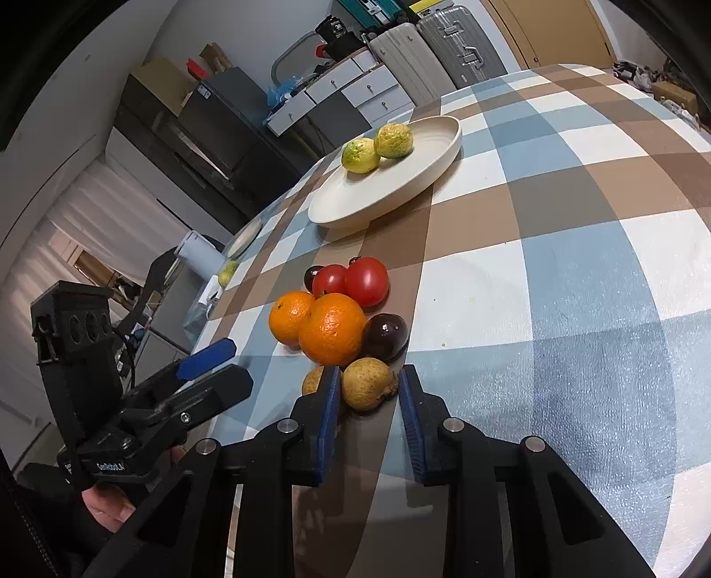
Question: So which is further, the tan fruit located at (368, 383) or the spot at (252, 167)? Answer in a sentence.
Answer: The spot at (252, 167) is the farther one.

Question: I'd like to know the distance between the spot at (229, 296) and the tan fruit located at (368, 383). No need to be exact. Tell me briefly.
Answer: Looks like 39 cm.

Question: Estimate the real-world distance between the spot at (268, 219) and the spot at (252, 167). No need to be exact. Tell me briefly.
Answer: Roughly 179 cm.

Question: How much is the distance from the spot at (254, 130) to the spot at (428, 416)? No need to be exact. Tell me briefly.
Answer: roughly 267 cm

